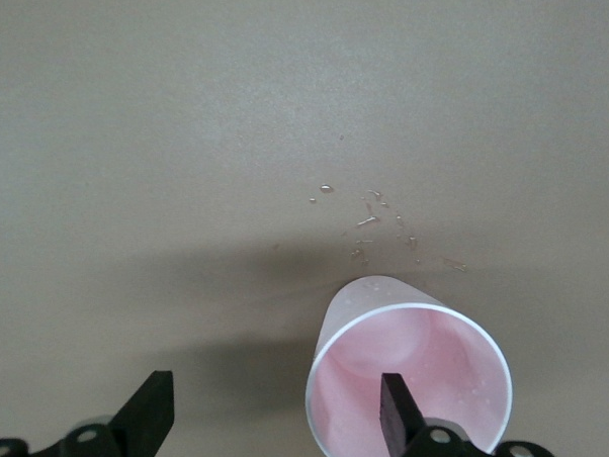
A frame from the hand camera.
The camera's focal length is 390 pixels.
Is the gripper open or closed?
The gripper is open, with its two black fingers spread apart.
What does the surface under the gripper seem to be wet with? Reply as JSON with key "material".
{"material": "clear liquid, possibly water"}
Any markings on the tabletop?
The plain tabletop has a scatter of small, shiny droplets on it.
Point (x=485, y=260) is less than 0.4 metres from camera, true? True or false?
true
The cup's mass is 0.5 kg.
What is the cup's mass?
0.5 kg
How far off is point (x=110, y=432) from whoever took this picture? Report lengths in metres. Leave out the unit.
0.109
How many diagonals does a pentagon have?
A pentagon has five diagonals.
